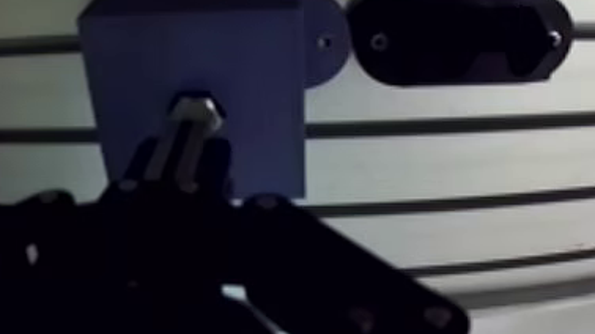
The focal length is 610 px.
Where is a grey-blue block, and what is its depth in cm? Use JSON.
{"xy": [191, 22], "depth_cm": 19.1}
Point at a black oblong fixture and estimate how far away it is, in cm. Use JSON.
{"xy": [441, 35], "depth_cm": 24.2}
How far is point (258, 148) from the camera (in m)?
0.21
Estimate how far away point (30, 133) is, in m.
0.30
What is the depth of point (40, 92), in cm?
28.0
